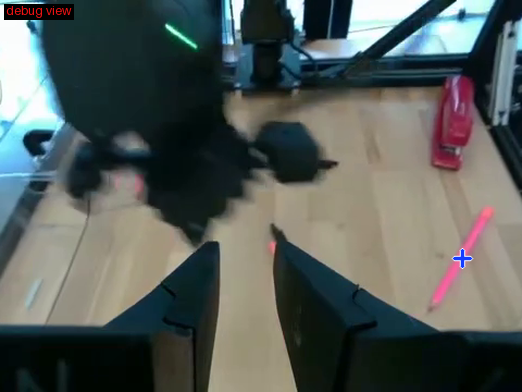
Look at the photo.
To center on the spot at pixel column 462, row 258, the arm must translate right.
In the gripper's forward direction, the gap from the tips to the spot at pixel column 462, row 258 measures 0.282 meters.
